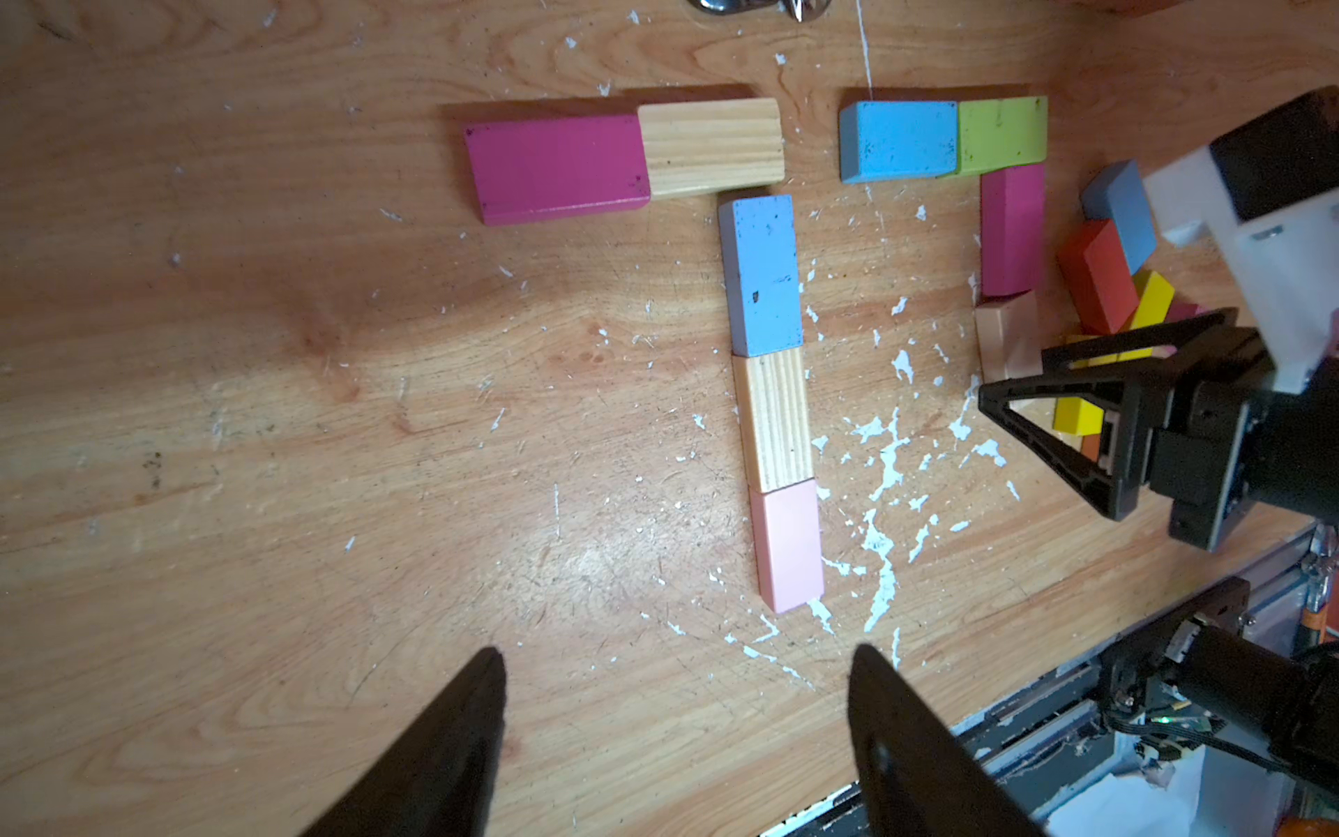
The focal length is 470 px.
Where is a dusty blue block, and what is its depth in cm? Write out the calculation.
Pixel: (755, 219)
Endpoints: (726, 280), (797, 272)
Size in the image = √((797 - 726)² + (280 - 272)²) = 71 px
Actual size ≈ 3.1 cm
Depth = focal length · actual size / size in the image = 470 · 3.1 / 71 = 20.5 cm
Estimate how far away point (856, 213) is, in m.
0.22
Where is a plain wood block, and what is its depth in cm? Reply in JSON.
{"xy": [713, 144], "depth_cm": 18.1}
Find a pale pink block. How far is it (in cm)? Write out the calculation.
Pixel: (788, 545)
Endpoints: (783, 489), (792, 607)
Size in the image = √((792 - 783)² + (607 - 489)²) = 118 px
Actual size ≈ 5.8 cm
Depth = focal length · actual size / size in the image = 470 · 5.8 / 118 = 23.1 cm
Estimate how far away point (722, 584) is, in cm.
23.2
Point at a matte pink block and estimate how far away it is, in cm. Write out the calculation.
Pixel: (551, 167)
Endpoints: (474, 176), (644, 155)
Size in the image = √((644 - 474)² + (176 - 155)²) = 171 px
Actual size ≈ 5.9 cm
Depth = focal length · actual size / size in the image = 470 · 5.9 / 171 = 16.2 cm
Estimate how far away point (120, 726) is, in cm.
15.7
